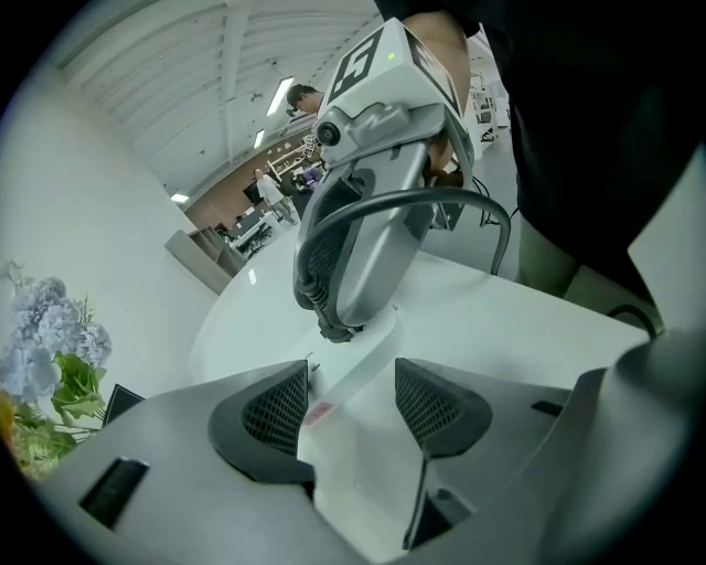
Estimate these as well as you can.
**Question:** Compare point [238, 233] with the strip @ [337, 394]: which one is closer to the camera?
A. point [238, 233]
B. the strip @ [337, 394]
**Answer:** B

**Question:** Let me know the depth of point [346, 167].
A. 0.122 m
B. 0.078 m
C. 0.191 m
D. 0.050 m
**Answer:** A

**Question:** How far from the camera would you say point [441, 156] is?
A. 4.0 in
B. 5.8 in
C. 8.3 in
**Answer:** A

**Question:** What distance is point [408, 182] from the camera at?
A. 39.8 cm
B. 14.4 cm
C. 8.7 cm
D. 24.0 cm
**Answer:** C

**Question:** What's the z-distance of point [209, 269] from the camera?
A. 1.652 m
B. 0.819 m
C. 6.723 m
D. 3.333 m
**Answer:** B

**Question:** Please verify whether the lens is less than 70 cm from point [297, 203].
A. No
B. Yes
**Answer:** A

